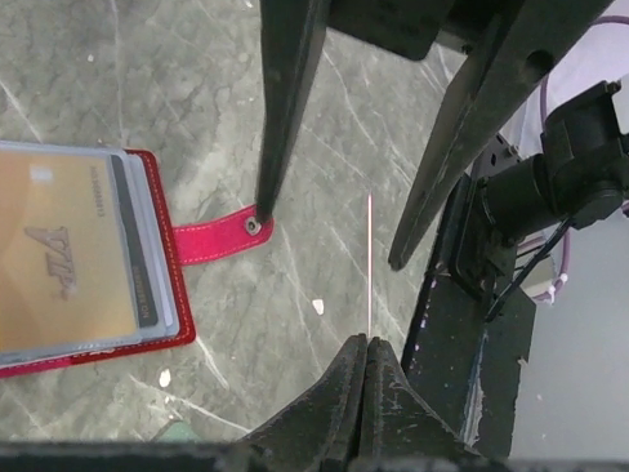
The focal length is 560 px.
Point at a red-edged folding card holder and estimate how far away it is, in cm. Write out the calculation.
Pixel: (21, 253)
Edge pixels: (61, 147), (61, 366)
Size in the image = 366 - 147 = 219 px
True size ≈ 9.7 cm
Distance from the camera = focal length × true size / size in the image = 560 × 9.7 / 219 = 24.8 cm
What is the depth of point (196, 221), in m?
0.303
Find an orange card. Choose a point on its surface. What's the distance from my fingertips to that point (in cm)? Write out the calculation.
Where the fingertips would meet: pixel (371, 348), depth ≈ 14.9 cm
Orange card: pixel (44, 214), depth ≈ 23.6 cm
Forward = object depth - fingertip depth = 23.6 - 14.9 = 8.7 cm
Right of the fingertips ≈ -14.4 cm
Down from the fingertips ≈ -4.7 cm
Straight-line distance = √(forward² + right² + down²) = √(8.7² + (-14.4)² + (-4.7)²) = 17.5 cm
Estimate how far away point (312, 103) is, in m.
0.398
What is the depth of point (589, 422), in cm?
53.2
